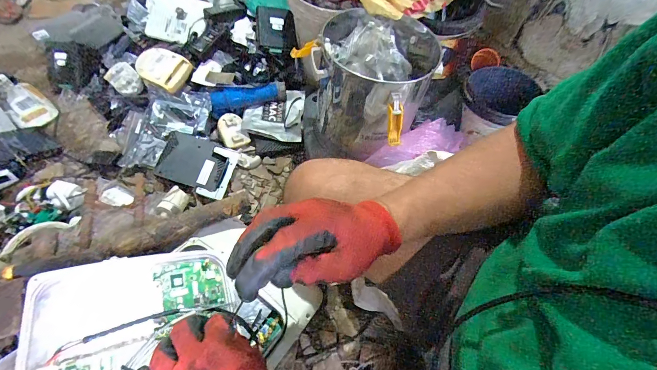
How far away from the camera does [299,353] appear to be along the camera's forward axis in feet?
2.447

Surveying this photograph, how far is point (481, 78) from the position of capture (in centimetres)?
98.9

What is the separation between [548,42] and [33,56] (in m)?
1.931

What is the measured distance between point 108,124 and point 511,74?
131.0 centimetres

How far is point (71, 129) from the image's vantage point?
101.0 cm

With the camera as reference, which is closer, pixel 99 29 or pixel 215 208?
pixel 215 208

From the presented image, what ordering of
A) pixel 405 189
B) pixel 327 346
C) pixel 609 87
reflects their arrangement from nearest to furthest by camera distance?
pixel 609 87
pixel 405 189
pixel 327 346

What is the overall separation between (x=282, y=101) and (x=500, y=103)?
0.732m

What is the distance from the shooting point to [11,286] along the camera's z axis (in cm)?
36.8

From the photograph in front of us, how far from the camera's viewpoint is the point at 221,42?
3.340 ft

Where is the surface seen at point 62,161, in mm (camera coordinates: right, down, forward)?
(-802, -70, 938)

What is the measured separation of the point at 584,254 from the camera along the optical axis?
229 mm

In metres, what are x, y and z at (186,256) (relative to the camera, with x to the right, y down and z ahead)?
(-0.190, 0.095, 0.417)

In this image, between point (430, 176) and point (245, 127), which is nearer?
point (430, 176)

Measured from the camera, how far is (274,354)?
412 millimetres

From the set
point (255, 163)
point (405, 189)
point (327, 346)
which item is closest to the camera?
point (405, 189)

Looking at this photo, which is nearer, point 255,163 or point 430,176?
point 430,176

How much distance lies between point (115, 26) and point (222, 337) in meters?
1.206

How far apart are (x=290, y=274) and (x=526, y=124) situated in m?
0.296

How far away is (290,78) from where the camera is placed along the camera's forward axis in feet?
3.745

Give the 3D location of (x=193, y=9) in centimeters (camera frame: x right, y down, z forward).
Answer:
(-44.7, -57.8, 102.8)

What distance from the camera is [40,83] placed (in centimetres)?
113.8

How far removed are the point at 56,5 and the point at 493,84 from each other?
1775 millimetres
